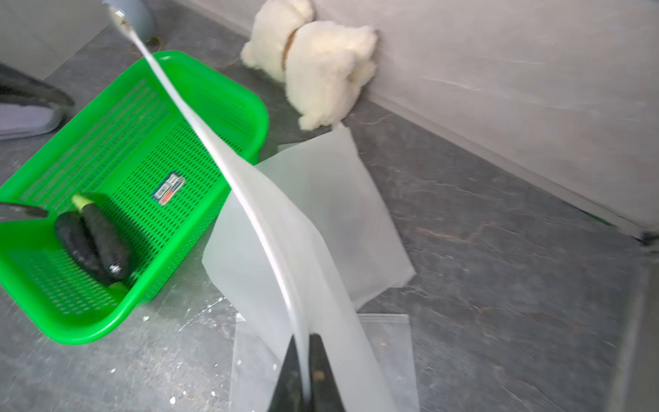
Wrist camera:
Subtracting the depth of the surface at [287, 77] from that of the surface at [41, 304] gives -155mm.
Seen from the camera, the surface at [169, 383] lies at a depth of 322mm.
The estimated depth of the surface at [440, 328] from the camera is 360mm.
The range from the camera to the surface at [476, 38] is 337mm.
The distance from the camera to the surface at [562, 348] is 360mm.
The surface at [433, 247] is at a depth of 394mm.
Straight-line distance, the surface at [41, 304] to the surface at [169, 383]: 178mm.
